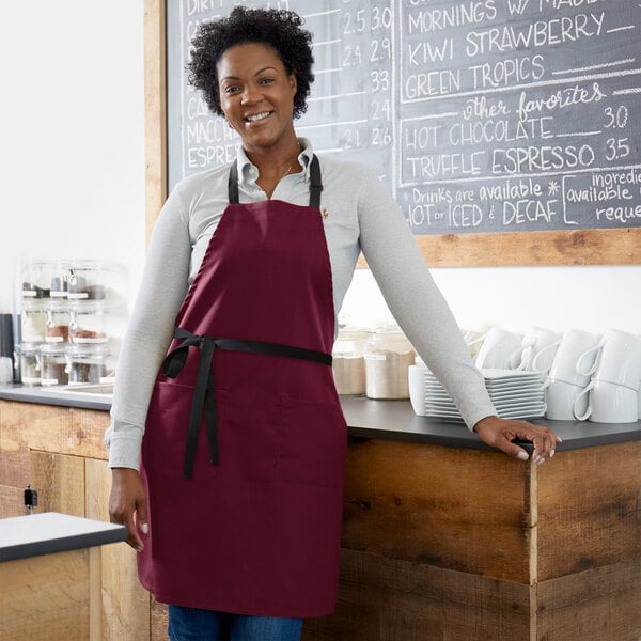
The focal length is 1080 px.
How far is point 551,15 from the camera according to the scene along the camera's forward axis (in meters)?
2.71

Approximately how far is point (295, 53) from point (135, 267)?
172 cm

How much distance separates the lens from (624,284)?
2.60 m

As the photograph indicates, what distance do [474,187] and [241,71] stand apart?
95 centimetres

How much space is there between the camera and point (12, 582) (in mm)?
1308

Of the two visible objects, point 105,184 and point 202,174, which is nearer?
point 202,174

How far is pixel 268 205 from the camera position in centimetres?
209

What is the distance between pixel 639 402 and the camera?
237 cm

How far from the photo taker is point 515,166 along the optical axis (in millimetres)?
2793

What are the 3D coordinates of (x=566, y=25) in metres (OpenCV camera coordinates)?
(0.61, -0.73, 2.68)

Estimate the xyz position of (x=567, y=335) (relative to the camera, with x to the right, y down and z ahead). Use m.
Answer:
(0.55, 0.03, 2.41)

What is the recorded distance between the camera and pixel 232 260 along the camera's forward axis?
206 cm

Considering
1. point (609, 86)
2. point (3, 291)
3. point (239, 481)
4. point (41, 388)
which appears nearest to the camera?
point (239, 481)

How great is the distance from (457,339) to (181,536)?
2.15ft

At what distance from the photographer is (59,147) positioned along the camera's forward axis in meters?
4.04

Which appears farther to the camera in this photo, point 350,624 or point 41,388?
point 41,388

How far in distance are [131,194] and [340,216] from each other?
183 centimetres

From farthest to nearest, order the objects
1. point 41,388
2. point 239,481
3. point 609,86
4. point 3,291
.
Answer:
point 3,291 → point 41,388 → point 609,86 → point 239,481

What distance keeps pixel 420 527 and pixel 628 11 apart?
1.33 meters

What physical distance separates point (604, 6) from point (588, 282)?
0.67 metres

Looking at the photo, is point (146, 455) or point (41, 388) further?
point (41, 388)

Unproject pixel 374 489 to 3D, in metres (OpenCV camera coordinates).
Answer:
(0.11, 0.35, 2.26)

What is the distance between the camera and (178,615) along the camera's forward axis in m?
2.10
